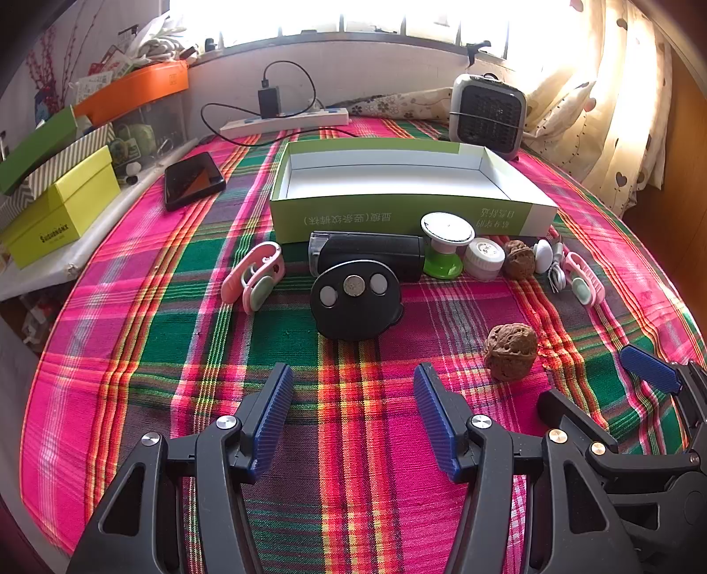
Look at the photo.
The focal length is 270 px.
Operator: Between the black phone near column 192, row 179 and the pink clip near column 254, row 276, which is further from where the shot was taken?
[A] the pink clip [B] the black phone
Robot: B
Operator: The green-and-white stand near column 444, row 247 or the point at column 235, row 416, farther from camera?
[A] the point at column 235, row 416 [B] the green-and-white stand near column 444, row 247
Robot: B
Operator: Which of the two, the point at column 211, row 441 or the open green-and-white box near column 398, row 212, is further from the camera?
[A] the point at column 211, row 441 [B] the open green-and-white box near column 398, row 212
Robot: B
Operator: Tell me the distance from the camera to the walnut near column 519, row 259.
[A] 15.5 centimeters [B] 29.3 centimeters
Robot: A
Operator: The black case near column 367, row 256 to the green-and-white stand near column 444, row 247, how far?
[A] 4.8 centimeters [B] 9.2 centimeters [C] 2.5 centimeters [D] 17.7 centimeters
Robot: A
